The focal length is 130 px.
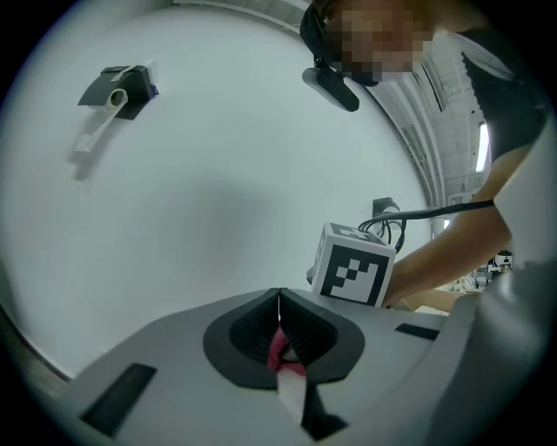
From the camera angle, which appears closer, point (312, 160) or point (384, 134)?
point (312, 160)

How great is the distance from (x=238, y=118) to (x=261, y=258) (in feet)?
1.28

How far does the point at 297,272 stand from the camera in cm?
35.1

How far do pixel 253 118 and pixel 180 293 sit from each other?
0.49 m

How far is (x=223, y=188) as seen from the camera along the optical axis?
0.926 ft

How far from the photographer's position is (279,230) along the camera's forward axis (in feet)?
1.10

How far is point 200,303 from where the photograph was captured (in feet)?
0.79

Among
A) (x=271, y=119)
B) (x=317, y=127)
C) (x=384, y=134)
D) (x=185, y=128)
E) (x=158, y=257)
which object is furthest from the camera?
(x=384, y=134)

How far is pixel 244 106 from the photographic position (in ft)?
1.04

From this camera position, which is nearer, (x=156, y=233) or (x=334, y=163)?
(x=156, y=233)

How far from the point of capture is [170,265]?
0.727 feet

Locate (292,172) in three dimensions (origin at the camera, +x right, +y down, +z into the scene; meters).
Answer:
(0.048, -0.152, 0.370)

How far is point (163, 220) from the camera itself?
222 millimetres

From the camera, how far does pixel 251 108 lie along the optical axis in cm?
32.7

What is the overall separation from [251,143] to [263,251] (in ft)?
0.94

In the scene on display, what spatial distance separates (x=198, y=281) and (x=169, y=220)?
0.468ft

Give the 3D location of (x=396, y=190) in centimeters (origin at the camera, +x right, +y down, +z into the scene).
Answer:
(93.1, -25.9, 79.8)
